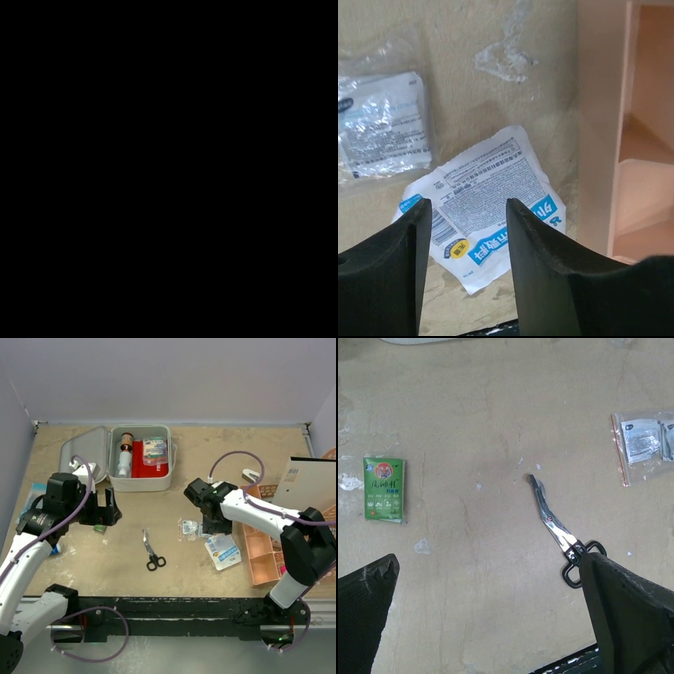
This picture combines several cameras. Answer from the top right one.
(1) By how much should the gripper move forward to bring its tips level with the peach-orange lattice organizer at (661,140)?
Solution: 0.037 m
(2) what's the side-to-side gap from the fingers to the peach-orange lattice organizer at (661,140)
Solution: Right 0.106 m
